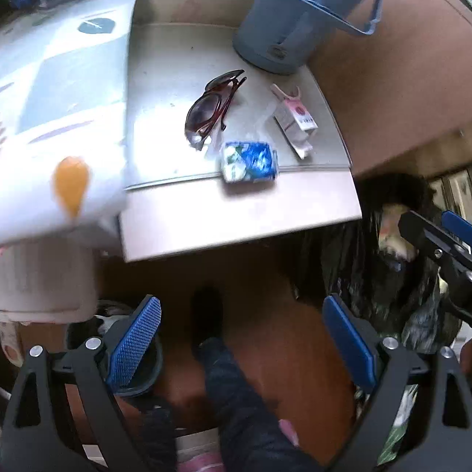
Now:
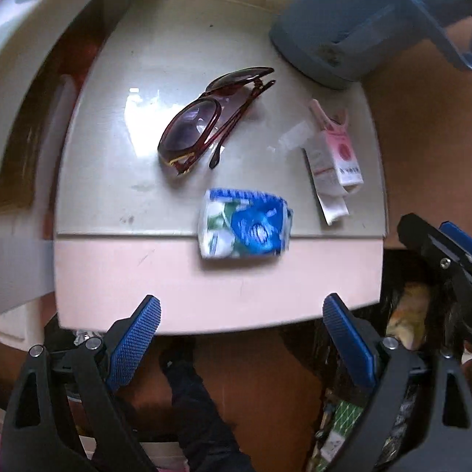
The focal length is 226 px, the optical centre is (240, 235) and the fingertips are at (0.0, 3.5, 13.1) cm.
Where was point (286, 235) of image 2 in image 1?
[275, 165]
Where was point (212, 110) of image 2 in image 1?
[216, 100]
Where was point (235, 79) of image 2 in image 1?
[221, 80]
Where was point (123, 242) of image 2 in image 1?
[173, 186]
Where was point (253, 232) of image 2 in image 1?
[255, 163]
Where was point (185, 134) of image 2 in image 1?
[200, 116]
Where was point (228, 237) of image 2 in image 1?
[241, 166]
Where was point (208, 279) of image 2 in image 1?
[232, 201]
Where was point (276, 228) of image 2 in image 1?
[268, 161]
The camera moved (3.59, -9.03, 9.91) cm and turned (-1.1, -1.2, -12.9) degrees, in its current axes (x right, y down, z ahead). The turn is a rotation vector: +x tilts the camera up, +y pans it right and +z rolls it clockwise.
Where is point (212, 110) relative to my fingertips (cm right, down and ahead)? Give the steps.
Same point in image 1: (216, 100)
Lens distortion: too large to triangulate
Depth by eye: about 15.9 cm
Right of the camera: about -2.2 cm
Down from the camera: about -10.0 cm
From the fingertips = (right, down, depth) - fingertips = (-2.2, -10.0, 15.9) - (0.0, 3.5, 13.1) = (-2.2, -13.5, 2.8) cm
Would closing now pinch that exact spot? no
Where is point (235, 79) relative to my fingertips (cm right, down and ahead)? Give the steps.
Same point in image 1: (221, 80)
Lens distortion: too large to triangulate
Depth by eye: about 16.9 cm
Right of the camera: about -0.5 cm
Down from the camera: about -14.2 cm
From the fingertips = (right, down, depth) - fingertips = (-0.5, -14.2, 16.9) - (0.0, 3.5, 13.1) = (-0.5, -17.7, 3.8) cm
Would closing now pinch that exact spot? no
